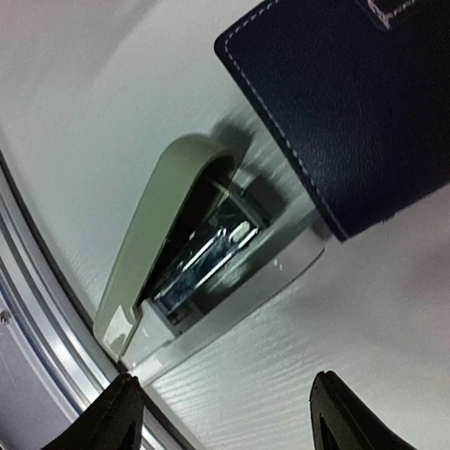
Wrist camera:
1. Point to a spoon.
This image doesn't seem to have a spoon in it.
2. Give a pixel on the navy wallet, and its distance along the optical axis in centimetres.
<386, 103>, 7 centimeters
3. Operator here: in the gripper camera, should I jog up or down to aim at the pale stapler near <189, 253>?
Up.
